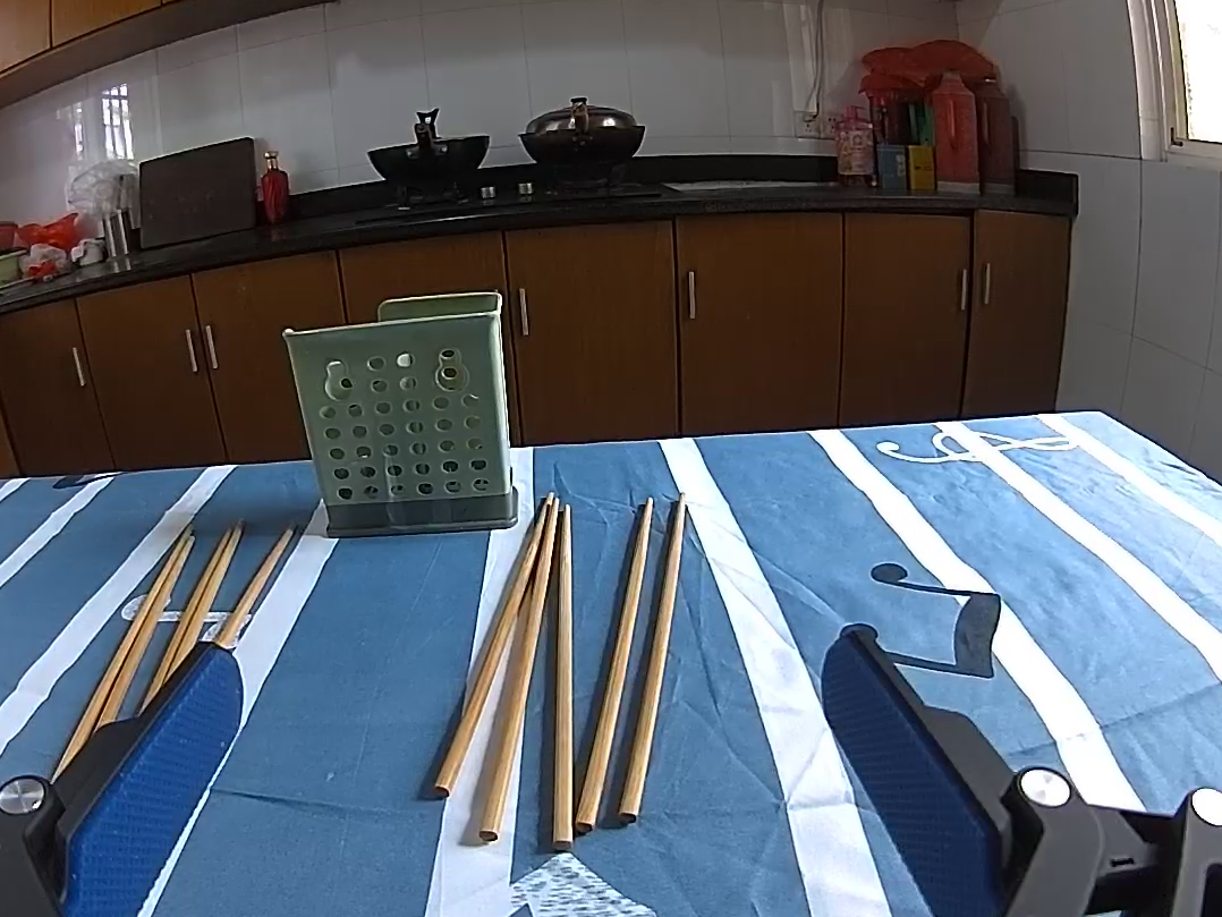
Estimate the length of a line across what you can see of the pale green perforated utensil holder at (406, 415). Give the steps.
Physical size ~ 12.7 cm
Edges: (304, 423), (506, 408)
Apparent size = sqrt((506 - 304)**2 + (423 - 408)**2) = 203 px
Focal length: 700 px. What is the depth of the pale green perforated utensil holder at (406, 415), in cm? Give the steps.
Depth = focal length * physical size / apparent size = 700 * 12.7 / 203 = 43.8 cm
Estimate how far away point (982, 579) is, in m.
0.340
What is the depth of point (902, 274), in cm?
149.1
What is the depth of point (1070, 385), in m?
1.529
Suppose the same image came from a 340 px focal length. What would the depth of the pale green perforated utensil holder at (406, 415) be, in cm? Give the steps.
Depth = focal length * physical size / apparent size = 340 * 12.7 / 203 = 21.3 cm
